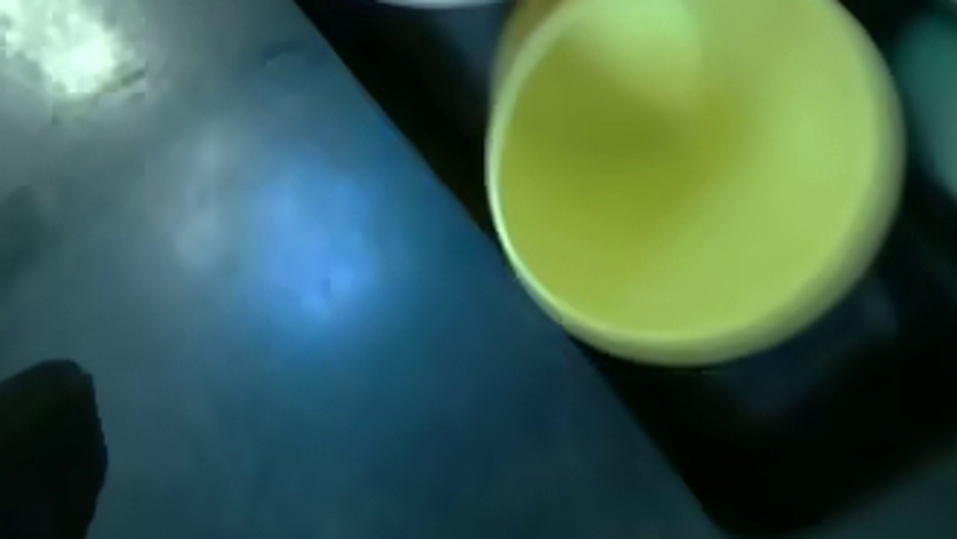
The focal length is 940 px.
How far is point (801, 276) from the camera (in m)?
0.173
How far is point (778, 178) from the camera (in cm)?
17.8
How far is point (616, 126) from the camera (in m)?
0.184
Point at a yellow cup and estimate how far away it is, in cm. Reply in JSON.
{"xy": [694, 163], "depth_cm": 18.8}
